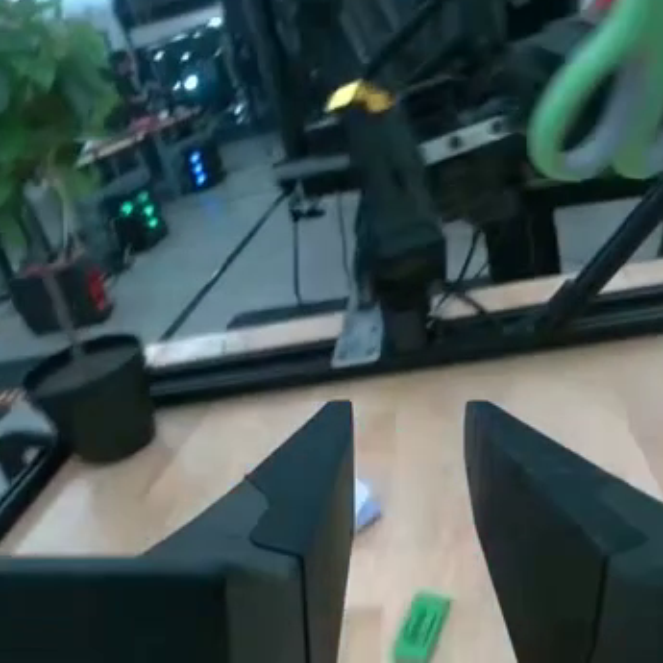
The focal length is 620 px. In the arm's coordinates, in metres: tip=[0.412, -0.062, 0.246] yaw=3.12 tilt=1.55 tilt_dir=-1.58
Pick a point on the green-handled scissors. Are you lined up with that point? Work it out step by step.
Green-handled scissors: pixel (638, 49)
Where the gripper would land if lowered straight down: below the picture
Offset right in the picture ≈ 0.087 m
Offset up in the picture ≈ 0.106 m
Picture right, in the arm's axes = (cos(yaw), sin(yaw)) = (cos(3.12), sin(3.12)) = (-1.000, 0.022)
Picture up, in the arm's axes = (-sin(yaw), cos(yaw)) = (-0.022, -1.000)
Move = offset right * picture right + offset up * picture up = 0.087 * (-1.000, 0.022) + 0.106 * (-0.022, -1.000) = (-0.089, -0.104) m
Target = tip + move = (0.412, -0.062) + (-0.089, -0.104) = (0.323, -0.166) m
Distance to move = sqrt((-0.089)^2 + (-0.104)^2) = 0.137 m
Lined up (within 0.02 m)? 0.137 >= 0.02, so no
